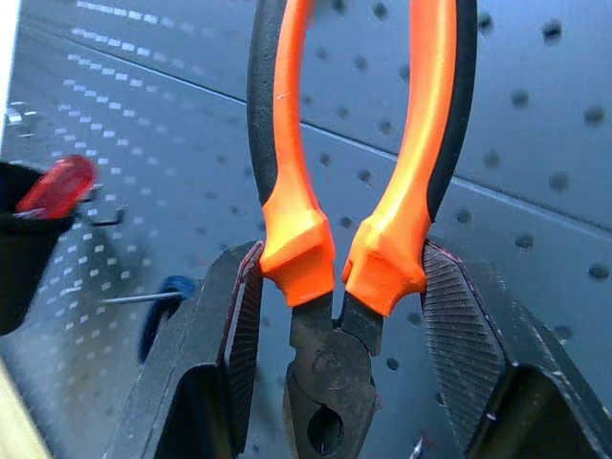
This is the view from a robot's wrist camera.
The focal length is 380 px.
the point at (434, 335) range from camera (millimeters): 87
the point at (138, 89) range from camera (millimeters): 296
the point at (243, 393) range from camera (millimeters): 74
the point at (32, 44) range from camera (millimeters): 420
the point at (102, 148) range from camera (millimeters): 329
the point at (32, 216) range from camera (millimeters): 252
